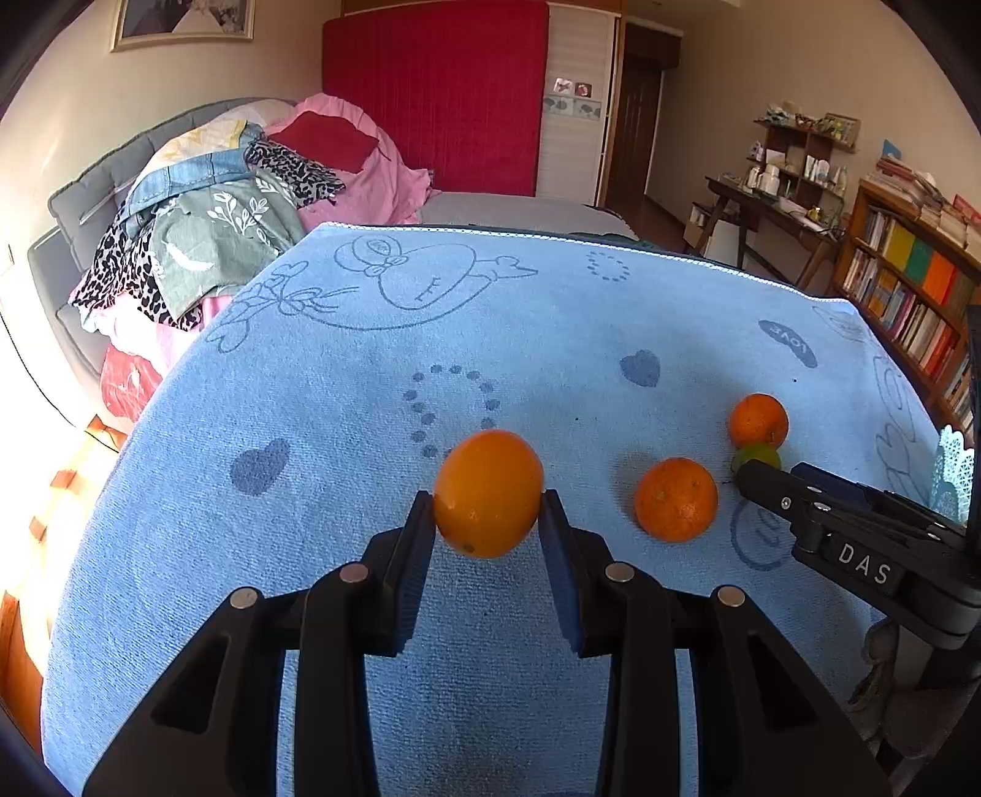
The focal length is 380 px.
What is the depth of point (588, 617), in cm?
6.8
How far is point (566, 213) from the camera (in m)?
1.738
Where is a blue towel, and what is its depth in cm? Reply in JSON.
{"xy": [294, 435], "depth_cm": 17.9}
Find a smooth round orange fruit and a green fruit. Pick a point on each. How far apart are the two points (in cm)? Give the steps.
Smooth round orange fruit: pixel (488, 482), depth ≈ 11.1 cm
Green fruit: pixel (761, 452), depth ≈ 16.2 cm
Offset in the image plane ≈ 14.6 cm
Depth offset = 16.2 − 11.1 = 5.1 cm
Total distance = √(offset in the image plane² + depth offset²) = √(14.6² + 5.1²) = 15.5 cm
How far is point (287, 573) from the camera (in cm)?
13.0
